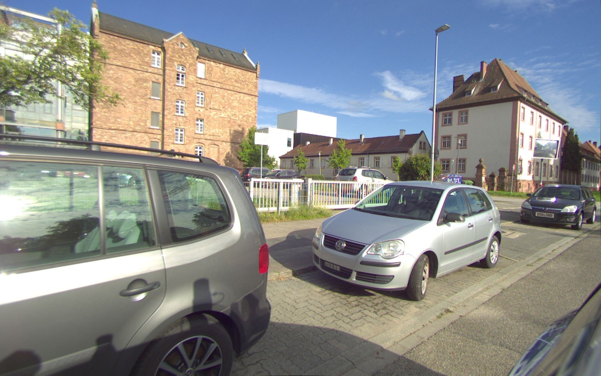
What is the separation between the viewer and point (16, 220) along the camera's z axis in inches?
98.6

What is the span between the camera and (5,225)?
2.39 m

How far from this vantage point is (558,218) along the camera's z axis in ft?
34.5

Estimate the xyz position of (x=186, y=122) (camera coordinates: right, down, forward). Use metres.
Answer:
(-15.30, -8.24, 43.15)

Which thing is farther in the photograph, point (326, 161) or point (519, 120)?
point (326, 161)

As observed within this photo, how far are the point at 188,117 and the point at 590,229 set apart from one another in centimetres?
4264

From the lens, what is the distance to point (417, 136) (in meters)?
52.1

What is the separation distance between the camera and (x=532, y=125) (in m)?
41.5

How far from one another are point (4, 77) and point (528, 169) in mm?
50885

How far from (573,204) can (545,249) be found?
5288 millimetres

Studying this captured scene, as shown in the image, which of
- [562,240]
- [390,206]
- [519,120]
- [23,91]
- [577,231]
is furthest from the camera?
[519,120]

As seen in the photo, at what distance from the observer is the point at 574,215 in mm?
10394

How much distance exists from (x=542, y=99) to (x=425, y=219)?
2275 inches

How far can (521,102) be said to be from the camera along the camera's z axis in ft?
126

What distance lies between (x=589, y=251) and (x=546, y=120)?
49.9 metres

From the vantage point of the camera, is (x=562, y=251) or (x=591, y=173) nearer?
(x=562, y=251)

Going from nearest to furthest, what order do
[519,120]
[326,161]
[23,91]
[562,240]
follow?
[23,91] < [562,240] < [519,120] < [326,161]

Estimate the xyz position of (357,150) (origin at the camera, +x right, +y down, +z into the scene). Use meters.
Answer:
(11.61, -6.15, 59.18)

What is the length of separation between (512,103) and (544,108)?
8829 millimetres

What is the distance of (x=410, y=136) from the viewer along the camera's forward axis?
5316 cm

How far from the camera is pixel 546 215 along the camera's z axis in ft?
35.6

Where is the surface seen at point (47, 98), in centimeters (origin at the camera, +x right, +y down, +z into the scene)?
(-574, -192, 718)

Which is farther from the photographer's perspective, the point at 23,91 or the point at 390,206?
the point at 23,91
